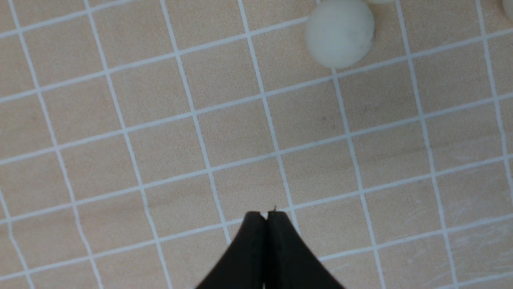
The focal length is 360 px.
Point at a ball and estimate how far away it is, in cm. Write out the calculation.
Position in the image: (339, 30)
Edges: (305, 34), (373, 34)
Apparent size = 373 - 305 = 68 px
Physical size ≈ 3.7 cm
Depth = focal length × physical size / apparent size = 360 × 3.7 / 68 = 19.6 cm
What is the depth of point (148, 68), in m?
0.234
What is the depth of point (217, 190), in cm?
24.3
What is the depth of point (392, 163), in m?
0.238
